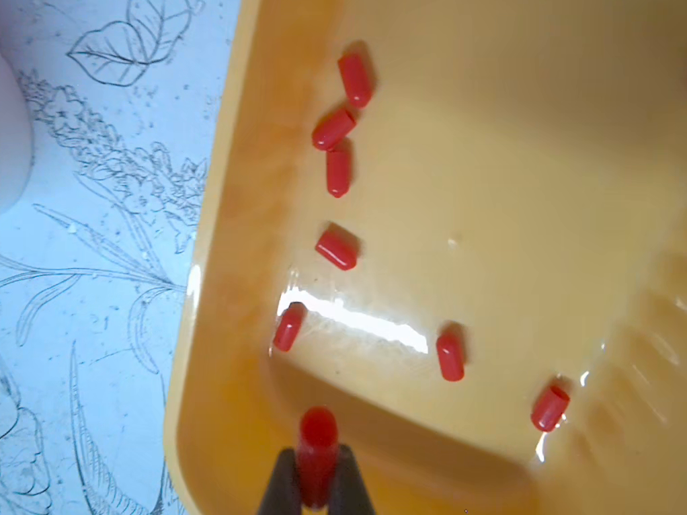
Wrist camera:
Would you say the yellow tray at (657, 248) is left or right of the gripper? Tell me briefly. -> Relative to my fingers, the yellow tray at (657, 248) is on my right.
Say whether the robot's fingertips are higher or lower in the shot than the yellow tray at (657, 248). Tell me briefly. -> The robot's fingertips are lower in the shot.
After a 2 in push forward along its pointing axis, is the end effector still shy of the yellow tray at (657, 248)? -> yep
